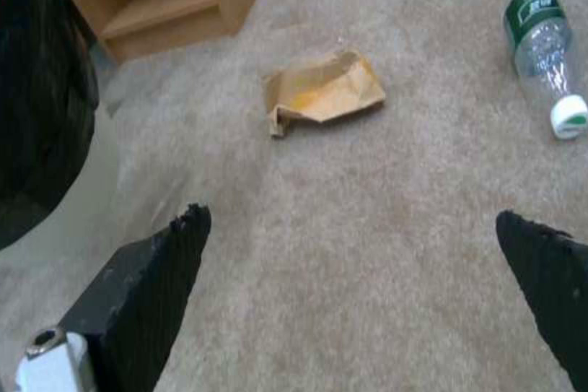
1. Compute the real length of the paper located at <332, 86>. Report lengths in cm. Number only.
15.9
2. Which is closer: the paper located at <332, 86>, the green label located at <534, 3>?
green label
